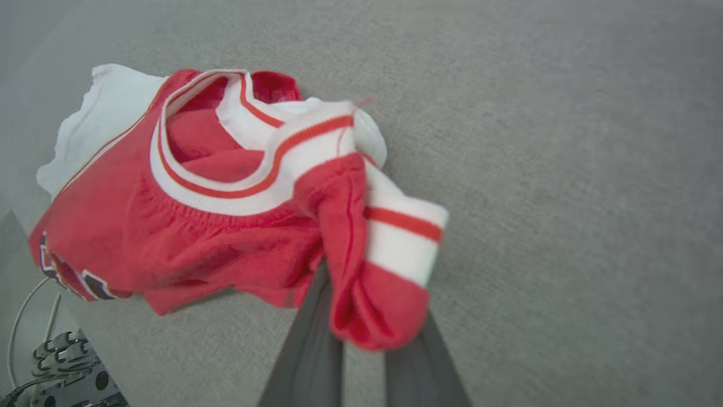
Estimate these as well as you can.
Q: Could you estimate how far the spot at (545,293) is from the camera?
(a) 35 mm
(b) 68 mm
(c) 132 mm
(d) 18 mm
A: c
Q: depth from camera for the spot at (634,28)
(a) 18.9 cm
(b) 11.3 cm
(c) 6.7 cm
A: a
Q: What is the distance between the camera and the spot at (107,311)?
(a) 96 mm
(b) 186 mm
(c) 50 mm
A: b
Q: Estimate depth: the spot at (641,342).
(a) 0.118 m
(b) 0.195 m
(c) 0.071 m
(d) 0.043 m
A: a
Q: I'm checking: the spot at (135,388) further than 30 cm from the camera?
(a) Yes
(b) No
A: b
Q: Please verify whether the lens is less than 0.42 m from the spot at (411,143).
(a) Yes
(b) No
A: a
